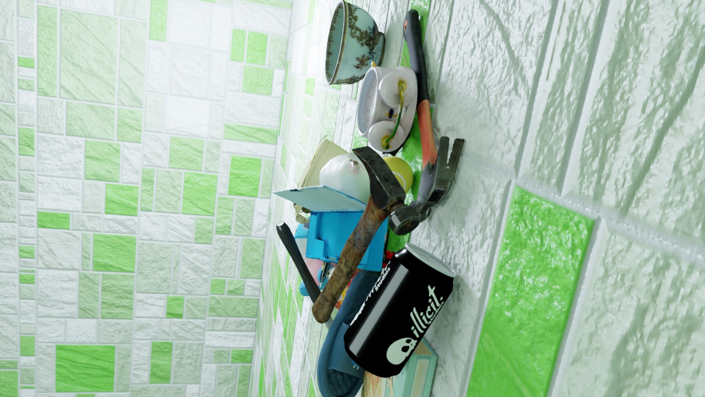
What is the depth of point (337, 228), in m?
0.758
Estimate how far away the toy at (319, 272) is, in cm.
119.1
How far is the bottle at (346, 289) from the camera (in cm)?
93.9
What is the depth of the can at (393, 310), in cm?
60.1
